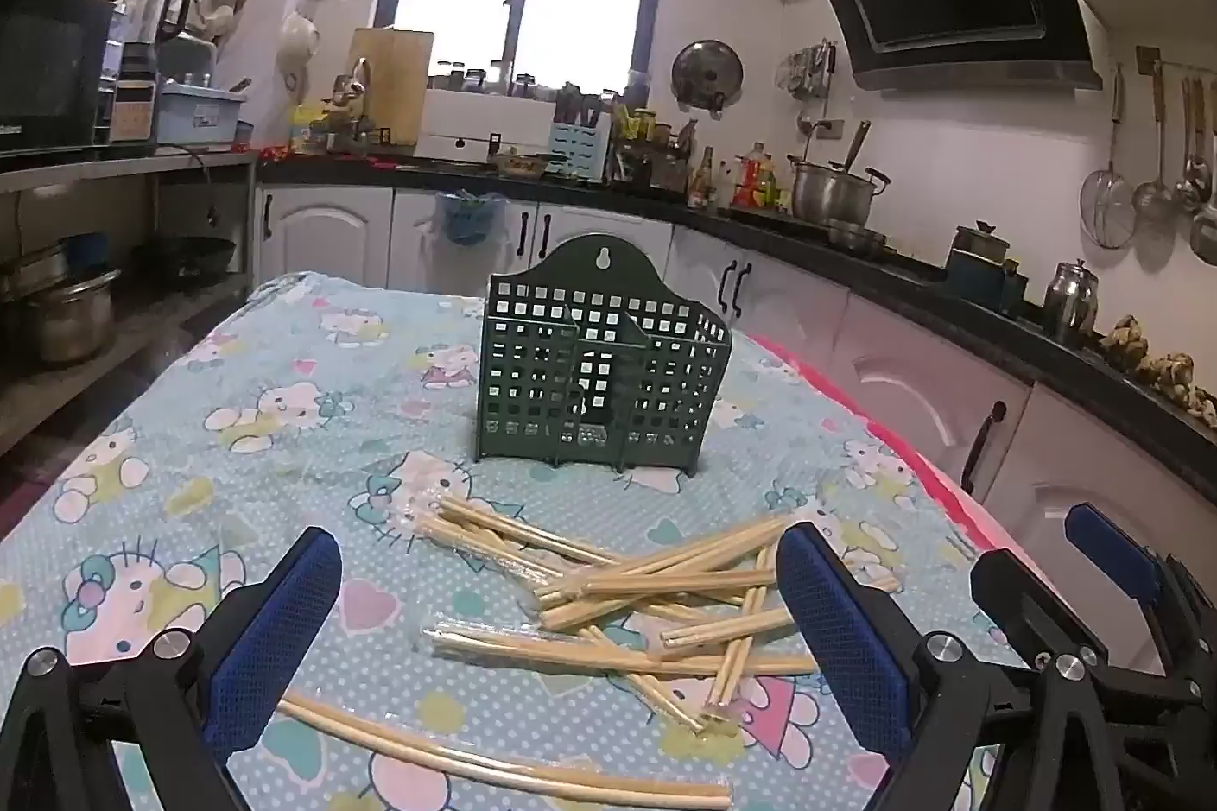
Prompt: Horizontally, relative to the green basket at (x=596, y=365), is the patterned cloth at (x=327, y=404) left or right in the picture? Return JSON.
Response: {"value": "left"}

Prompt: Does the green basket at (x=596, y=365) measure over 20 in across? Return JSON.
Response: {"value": false}

